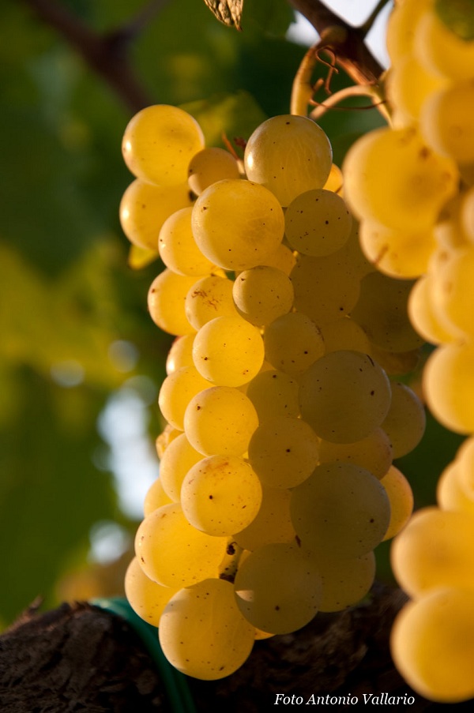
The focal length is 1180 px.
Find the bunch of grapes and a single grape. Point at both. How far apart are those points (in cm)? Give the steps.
Bunch of grapes: at (263, 390), depth ≈ 21.8 cm
Single grape: at (288, 156), depth ≈ 21.4 cm
Difference in the image plane ≈ 4.3 cm
Depth difference = 21.8 - 21.4 = 0.4 cm
Total distance = √(difference in the image plane² + depth difference²) = √(4.3² + 0.4²) = 4.3 cm
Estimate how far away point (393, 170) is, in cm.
17.6
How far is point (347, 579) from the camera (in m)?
0.216
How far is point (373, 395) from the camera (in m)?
0.205
